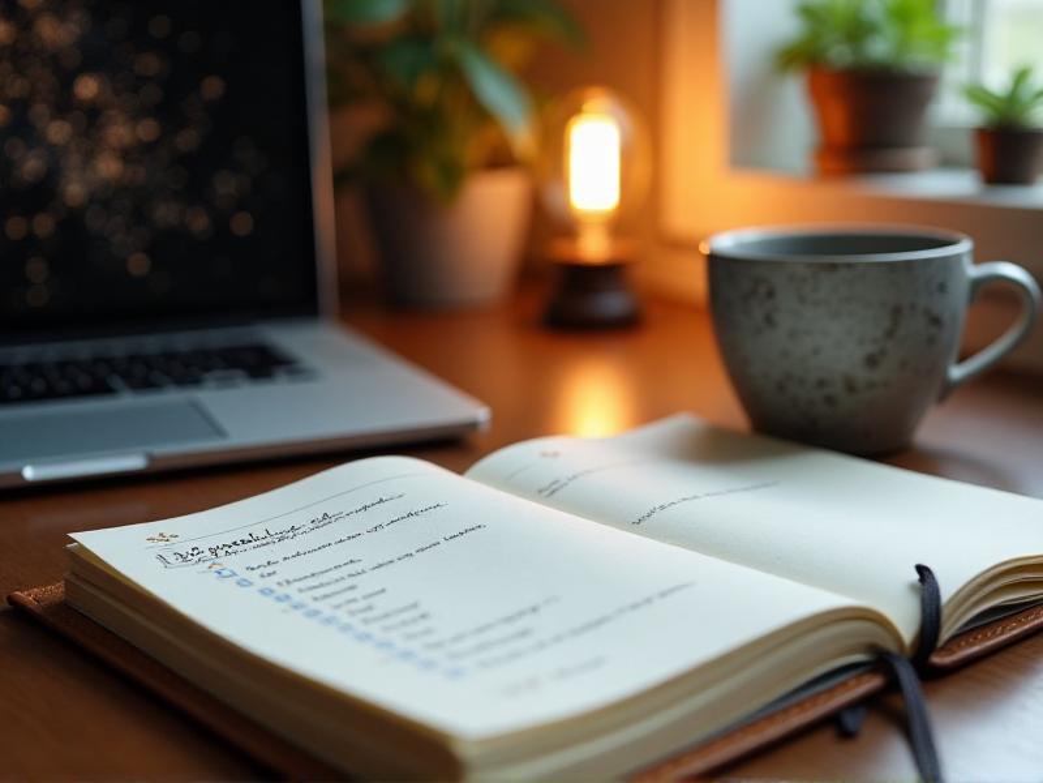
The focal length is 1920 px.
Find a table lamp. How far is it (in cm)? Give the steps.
Position in the image: (592, 205)
Opposite edges: (589, 328), (592, 88)
Size in pixels = √((592 − 589)² + (328 − 88)²) = 240 px
True size ≈ 11.8 cm
Distance from the camera = focal length × true size / size in pixels = 1920 × 11.8 / 240 = 94.4 cm
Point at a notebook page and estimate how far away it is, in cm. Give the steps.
Position in the image: (449, 593)
Opposite edges: (78, 540), (845, 603)
Size in pixels = √((845 − 78)² + (603 − 540)²) = 770 px
True size ≈ 22.9 cm
Distance from the camera = focal length × true size / size in pixels = 1920 × 22.9 / 770 = 57.1 cm
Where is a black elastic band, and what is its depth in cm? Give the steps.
Position in the image: (927, 617)
Opposite edges: (922, 674), (930, 569)
Size in pixels = √((930 − 922)² + (674 − 569)²) = 105 px
True size ≈ 3.1 cm
Distance from the camera = focal length × true size / size in pixels = 1920 × 3.1 / 105 = 56.7 cm
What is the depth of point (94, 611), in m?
0.597
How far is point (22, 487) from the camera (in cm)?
69.7
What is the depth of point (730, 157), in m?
0.966
